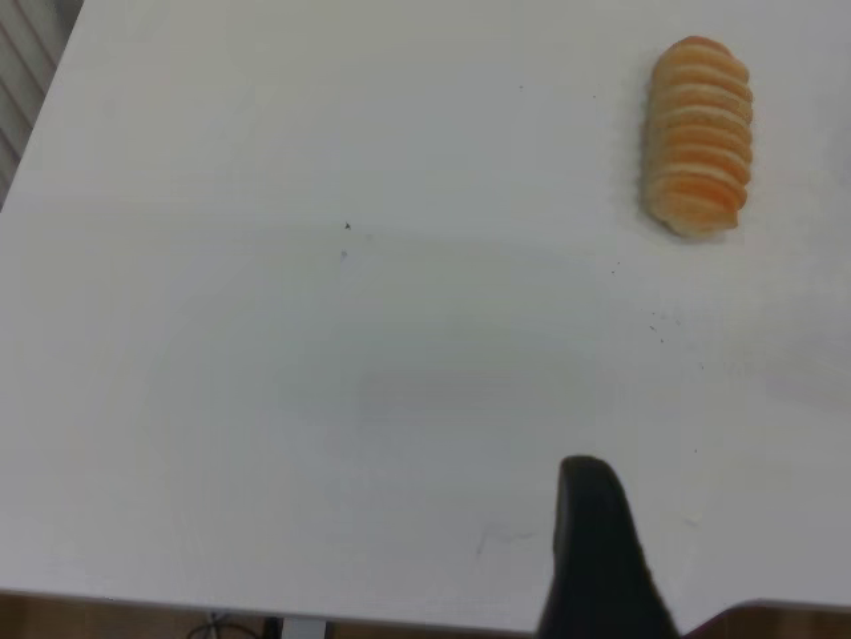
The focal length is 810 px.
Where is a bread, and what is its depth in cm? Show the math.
Pixel: (698, 156)
Opposite edges: (647, 133), (750, 140)
Size in the image = sqrt((750 - 647)^2 + (140 - 133)^2) = 103 px
True size: about 6.2 cm
Distance from the camera = focal length * true size / size in the image = 810 * 6.2 / 103 = 48.8 cm
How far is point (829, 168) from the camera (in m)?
0.530
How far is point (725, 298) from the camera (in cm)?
48.5
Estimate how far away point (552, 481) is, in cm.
43.2
